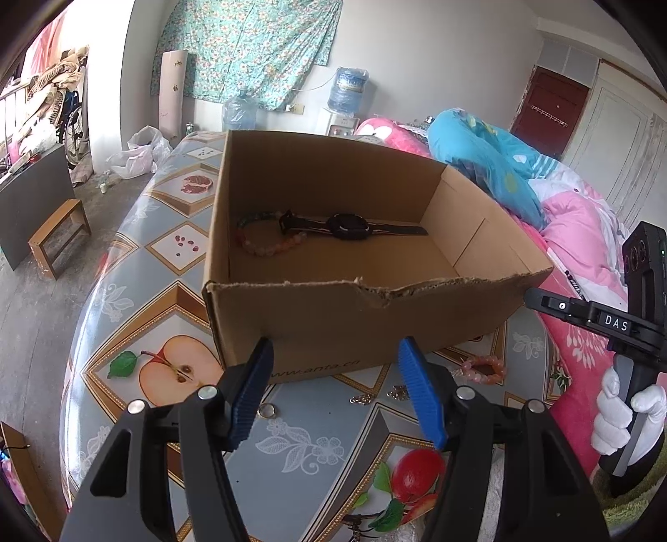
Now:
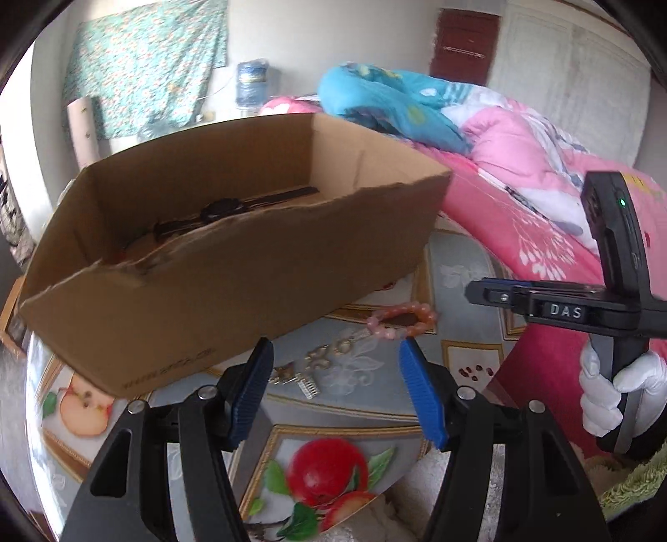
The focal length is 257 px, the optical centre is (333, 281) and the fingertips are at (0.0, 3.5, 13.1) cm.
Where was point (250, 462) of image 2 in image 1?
[366, 462]
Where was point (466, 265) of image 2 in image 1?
[530, 337]
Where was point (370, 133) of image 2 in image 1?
[492, 203]
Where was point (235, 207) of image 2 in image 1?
[363, 228]
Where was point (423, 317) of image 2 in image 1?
[497, 371]
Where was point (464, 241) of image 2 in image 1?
[533, 317]
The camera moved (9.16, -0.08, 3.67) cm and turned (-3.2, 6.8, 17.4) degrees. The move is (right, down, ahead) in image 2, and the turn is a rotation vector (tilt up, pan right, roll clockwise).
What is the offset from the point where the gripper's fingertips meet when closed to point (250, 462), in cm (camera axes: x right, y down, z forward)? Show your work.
Same point in image 1: (366, 462)
Lens distortion: too large to triangulate
Estimated depth: about 12.2 cm
Right of the camera: about -5.1 cm
Down from the camera: about 11.1 cm
Offset = (right, down, depth) - fingertips = (-5.1, 11.1, 12.2) - (0.0, 3.5, 13.1) = (-5.1, 7.6, -0.9) cm
Between the fingers? no
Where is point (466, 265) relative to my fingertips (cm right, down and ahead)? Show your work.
Same point in image 1: (530, 337)
Lens distortion: too large to triangulate
Estimated depth: about 26.1 cm
Right of the camera: about 14.9 cm
Down from the camera: about -1.8 cm
Offset = (right, down, depth) - fingertips = (14.9, -1.8, 26.1) - (0.0, 3.5, 13.1) = (14.9, -5.3, 13.0) cm
Between the fingers? no
